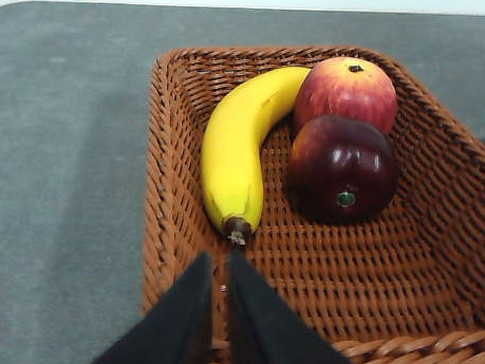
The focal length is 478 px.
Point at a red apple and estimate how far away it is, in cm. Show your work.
Pixel: (347, 89)
Edge pixels: (298, 91), (397, 97)
Size in pixels = √((397 - 298)² + (97 - 91)²) = 99 px
True size ≈ 6.8 cm
Distance from the camera = focal length · true size / size in pixels = 478 · 6.8 / 99 = 32.8 cm
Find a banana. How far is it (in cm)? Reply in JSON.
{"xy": [234, 151], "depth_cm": 29.0}
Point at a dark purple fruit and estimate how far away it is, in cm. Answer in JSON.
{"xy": [341, 165], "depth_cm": 27.3}
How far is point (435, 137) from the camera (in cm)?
31.2
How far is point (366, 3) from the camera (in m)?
0.718
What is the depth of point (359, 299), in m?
0.255
